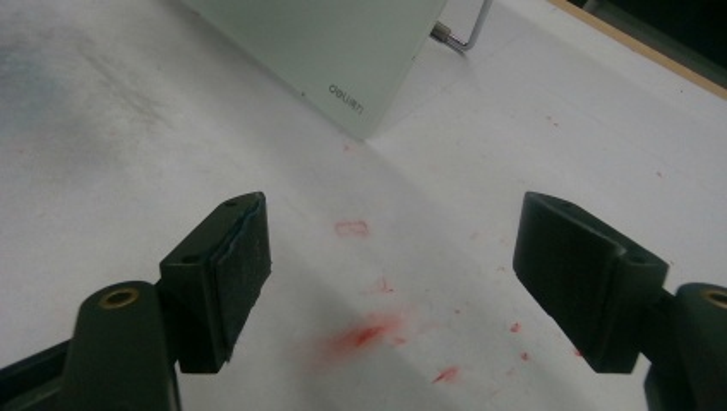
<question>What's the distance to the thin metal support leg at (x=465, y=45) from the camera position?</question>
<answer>It's 10.3 in away.</answer>
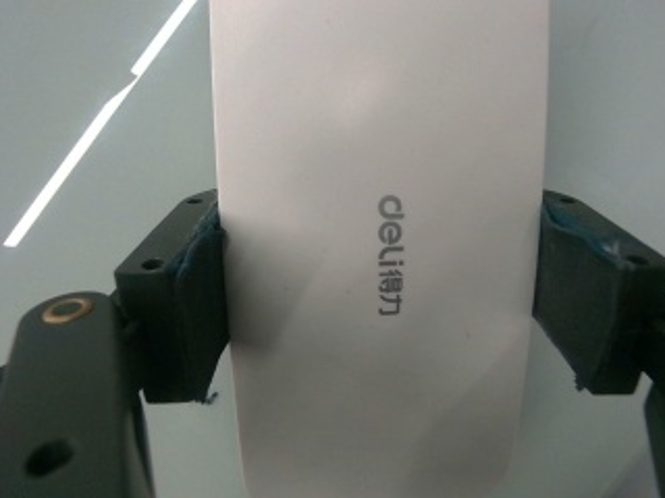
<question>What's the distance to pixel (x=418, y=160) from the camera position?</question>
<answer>It's 3.6 in away.</answer>
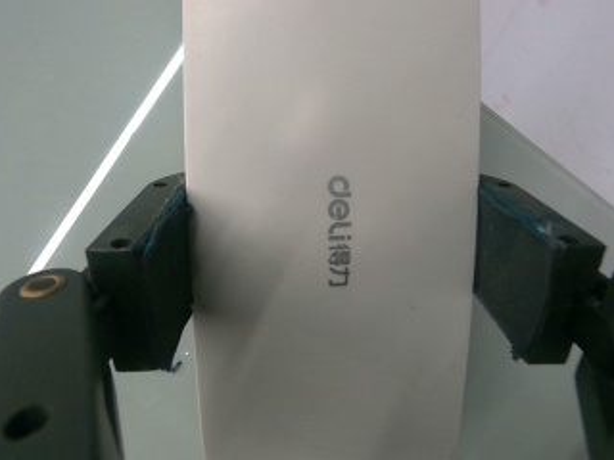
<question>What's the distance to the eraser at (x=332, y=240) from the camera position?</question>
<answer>It's 3.8 in away.</answer>
